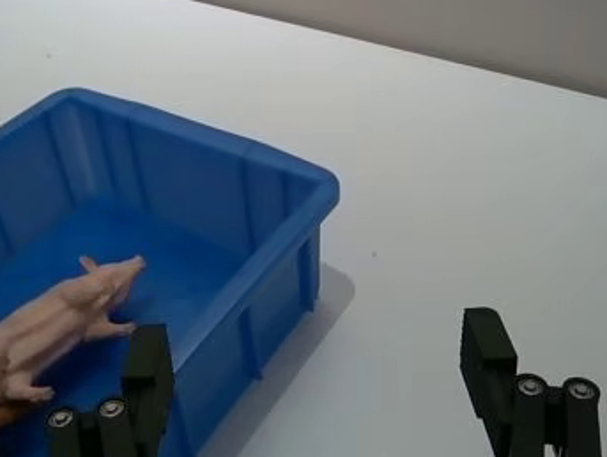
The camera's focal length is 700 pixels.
Question: How far away from the viewer does the box near (213, 146) sit in millimeters?
Answer: 341 millimetres

Question: Camera-to-pig near (43, 326) range in millimeters?
Answer: 300 millimetres

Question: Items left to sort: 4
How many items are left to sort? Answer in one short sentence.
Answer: There are 4 items left to sort.

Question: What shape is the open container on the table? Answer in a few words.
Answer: Rectangular with rounded corners

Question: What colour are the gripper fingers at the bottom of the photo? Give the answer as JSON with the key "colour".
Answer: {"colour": "black"}

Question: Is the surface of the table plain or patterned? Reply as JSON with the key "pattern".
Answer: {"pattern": "plain"}

